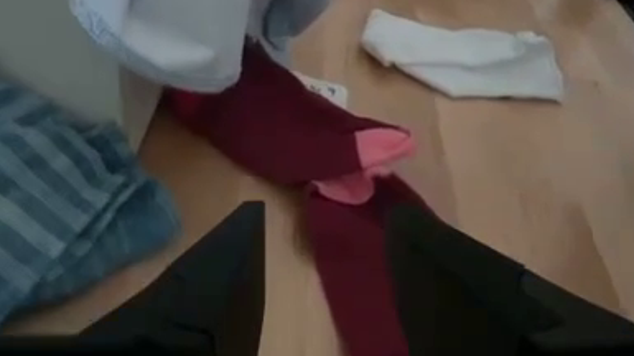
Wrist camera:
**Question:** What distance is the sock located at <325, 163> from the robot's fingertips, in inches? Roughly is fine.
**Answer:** 7

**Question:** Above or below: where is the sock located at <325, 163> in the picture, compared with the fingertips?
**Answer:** above

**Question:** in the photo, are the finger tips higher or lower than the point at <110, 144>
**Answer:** lower

